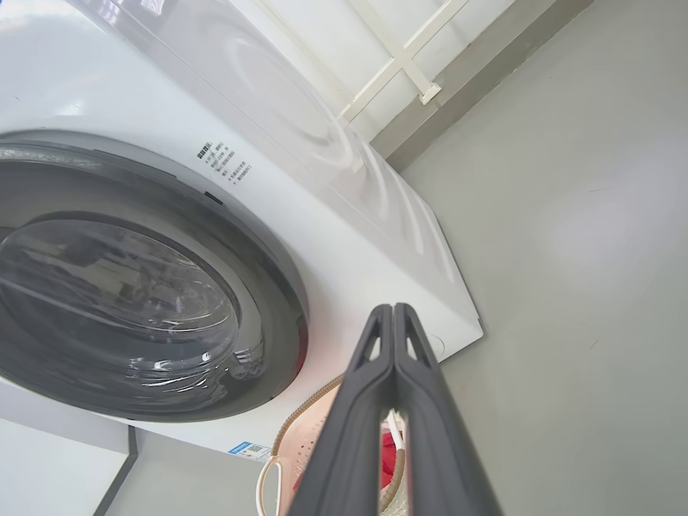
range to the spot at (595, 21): 90.0 centimetres
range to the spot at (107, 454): 167.1 centimetres
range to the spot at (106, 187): 36.9 centimetres
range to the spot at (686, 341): 37.0 centimetres
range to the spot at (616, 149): 61.7 centimetres
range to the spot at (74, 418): 171.9 centimetres
